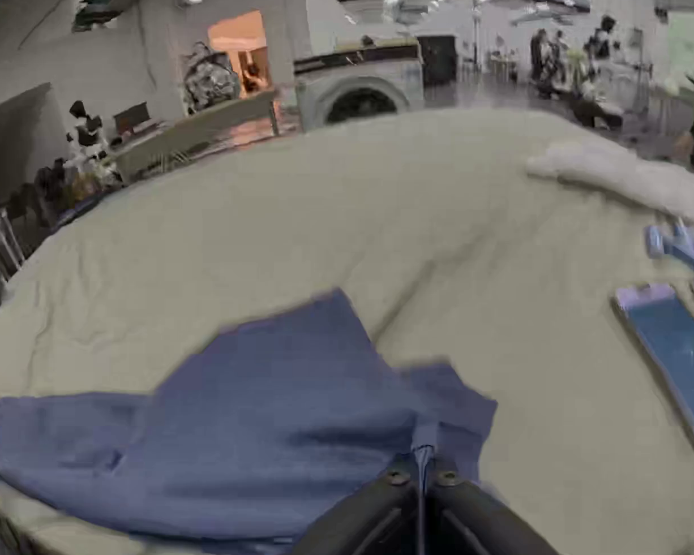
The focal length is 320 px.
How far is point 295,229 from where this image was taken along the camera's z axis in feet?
1.377

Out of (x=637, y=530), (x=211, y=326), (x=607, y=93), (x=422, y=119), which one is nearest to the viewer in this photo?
(x=637, y=530)

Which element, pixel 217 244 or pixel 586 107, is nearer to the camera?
pixel 217 244

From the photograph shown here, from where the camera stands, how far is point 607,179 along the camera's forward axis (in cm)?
34.0

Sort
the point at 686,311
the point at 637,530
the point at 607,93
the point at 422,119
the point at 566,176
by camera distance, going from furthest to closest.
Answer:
1. the point at 607,93
2. the point at 422,119
3. the point at 566,176
4. the point at 686,311
5. the point at 637,530

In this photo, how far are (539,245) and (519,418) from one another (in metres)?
0.199

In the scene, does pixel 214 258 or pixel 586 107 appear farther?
pixel 586 107

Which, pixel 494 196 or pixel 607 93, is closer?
pixel 494 196

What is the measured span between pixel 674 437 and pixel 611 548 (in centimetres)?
8.8

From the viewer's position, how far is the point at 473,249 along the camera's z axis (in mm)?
305

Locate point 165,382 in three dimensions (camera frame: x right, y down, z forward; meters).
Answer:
(-0.165, 0.084, 0.250)

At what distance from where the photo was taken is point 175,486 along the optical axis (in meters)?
0.155

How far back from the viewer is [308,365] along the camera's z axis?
21.6cm

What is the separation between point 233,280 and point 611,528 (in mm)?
400

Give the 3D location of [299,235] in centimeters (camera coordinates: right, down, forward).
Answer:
(-6.1, -5.3, 40.5)

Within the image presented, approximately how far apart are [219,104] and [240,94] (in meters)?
0.136

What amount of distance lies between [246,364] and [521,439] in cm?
19.8

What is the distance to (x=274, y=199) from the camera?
1.718 feet

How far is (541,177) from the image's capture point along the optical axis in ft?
1.372

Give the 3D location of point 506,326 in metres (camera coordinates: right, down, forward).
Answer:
(0.121, 0.036, 0.220)

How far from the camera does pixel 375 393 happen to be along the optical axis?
179mm

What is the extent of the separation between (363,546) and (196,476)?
15.1 centimetres

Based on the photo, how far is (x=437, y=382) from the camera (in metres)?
0.194
